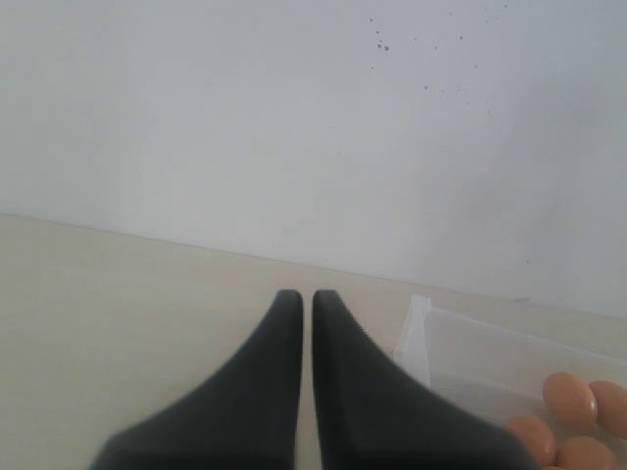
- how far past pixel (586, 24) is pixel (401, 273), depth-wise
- 0.138 meters.
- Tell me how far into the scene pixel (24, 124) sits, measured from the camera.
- 0.611 meters.
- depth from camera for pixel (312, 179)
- 0.590 meters.
